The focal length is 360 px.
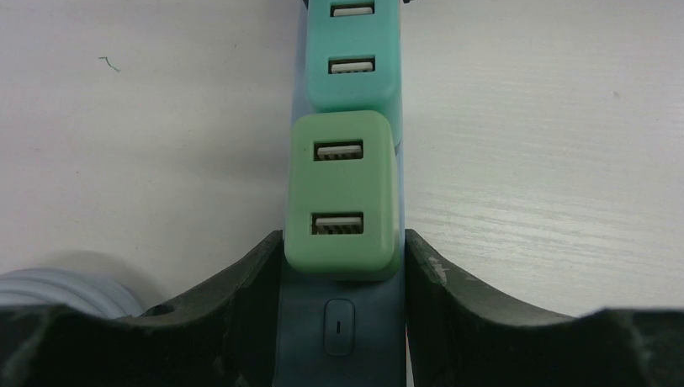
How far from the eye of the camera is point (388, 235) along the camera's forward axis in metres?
0.080

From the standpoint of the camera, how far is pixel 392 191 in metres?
0.085

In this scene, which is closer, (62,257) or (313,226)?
(313,226)

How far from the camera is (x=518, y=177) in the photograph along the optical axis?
15.4cm

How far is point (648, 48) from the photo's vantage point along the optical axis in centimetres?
16.2

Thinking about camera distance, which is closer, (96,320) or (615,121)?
(96,320)

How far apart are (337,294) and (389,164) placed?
3.8 cm

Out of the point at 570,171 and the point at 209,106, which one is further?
the point at 209,106

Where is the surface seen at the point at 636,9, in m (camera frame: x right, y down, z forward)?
(0.140, -0.087, 0.168)

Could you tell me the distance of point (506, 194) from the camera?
153 mm

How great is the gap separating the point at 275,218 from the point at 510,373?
0.140 metres

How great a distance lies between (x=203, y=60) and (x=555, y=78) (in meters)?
0.175

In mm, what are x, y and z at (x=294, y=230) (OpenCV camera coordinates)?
(-11, 8, 83)

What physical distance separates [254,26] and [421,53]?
3.54 inches

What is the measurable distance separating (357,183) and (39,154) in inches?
7.58

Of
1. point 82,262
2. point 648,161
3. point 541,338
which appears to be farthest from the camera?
point 82,262

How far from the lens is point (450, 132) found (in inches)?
6.44

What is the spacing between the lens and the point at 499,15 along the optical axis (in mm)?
177

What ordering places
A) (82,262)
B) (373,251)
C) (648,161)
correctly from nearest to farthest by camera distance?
(373,251) → (648,161) → (82,262)

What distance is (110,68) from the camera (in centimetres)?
19.9

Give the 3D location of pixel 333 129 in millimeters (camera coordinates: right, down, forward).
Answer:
(-2, -16, 89)

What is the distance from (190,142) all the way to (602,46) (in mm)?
201

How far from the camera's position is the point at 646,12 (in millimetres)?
167
